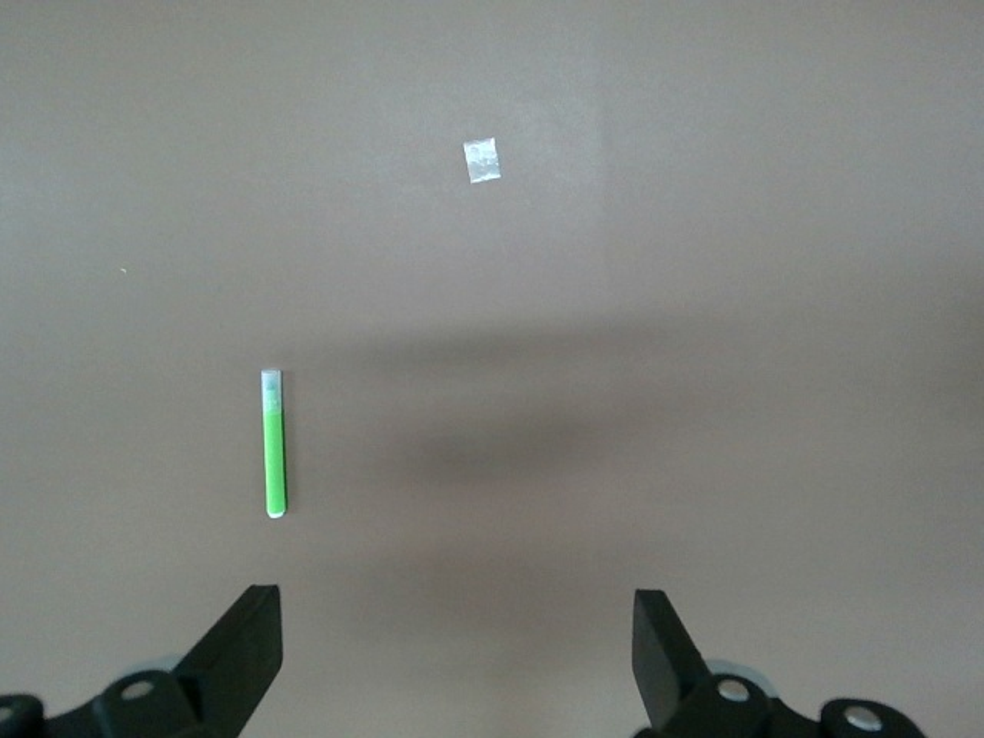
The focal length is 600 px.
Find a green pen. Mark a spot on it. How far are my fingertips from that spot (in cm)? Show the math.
Where the fingertips would meet: pixel (459, 601), depth ≈ 16.4 cm
Green pen: pixel (271, 385), depth ≈ 50.2 cm
Ahead = object depth - fingertip depth = 50.2 - 16.4 = 33.8 cm
Right of the fingertips ≈ -18.0 cm
Down from the fingertips ≈ -5.4 cm
Straight-line distance = sqrt(ahead^2 + right^2 + down^2) = sqrt(33.8^2 + (-18.0)^2 + (-5.4)^2) = 38.7 cm
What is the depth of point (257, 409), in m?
0.510
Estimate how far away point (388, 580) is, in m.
0.544
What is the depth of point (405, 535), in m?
0.534
